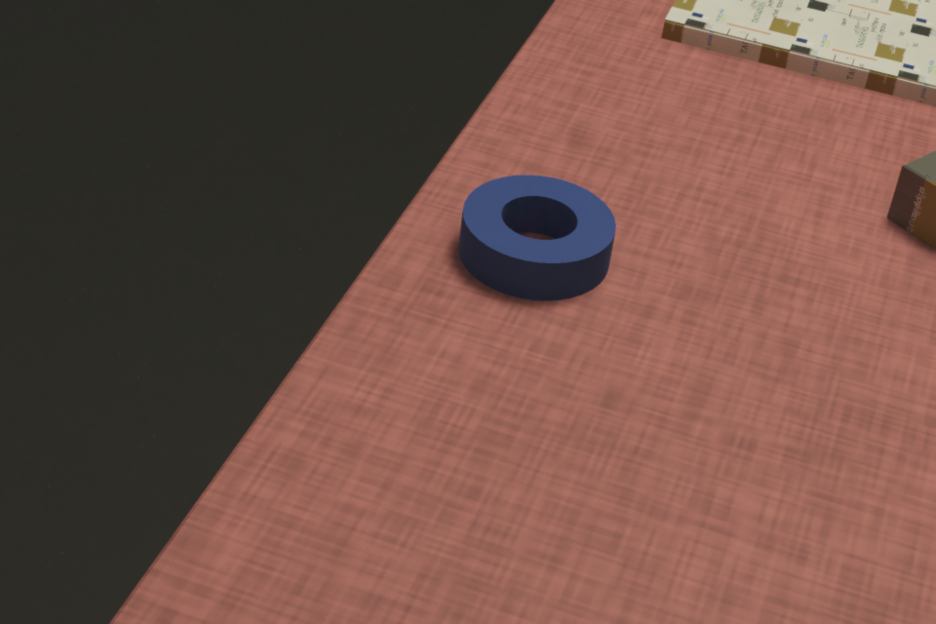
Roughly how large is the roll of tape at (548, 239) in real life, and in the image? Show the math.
Physical span: about 6.3 cm
Opposite edges: (461, 225), (612, 250)
Span in the image = sqrt((612 - 461)^2 + (250 - 225)^2) = 153 px
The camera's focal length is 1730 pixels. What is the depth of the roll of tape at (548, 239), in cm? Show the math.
Depth = focal length * physical span / span in the image = 1730 * 6.3 / 153 = 71.2 cm
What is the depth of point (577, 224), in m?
0.71
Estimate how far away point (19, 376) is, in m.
1.70
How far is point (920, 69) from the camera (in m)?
0.87
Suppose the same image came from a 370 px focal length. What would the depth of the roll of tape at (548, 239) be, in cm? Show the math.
Depth = focal length * physical span / span in the image = 370 * 6.3 / 153 = 15.2 cm
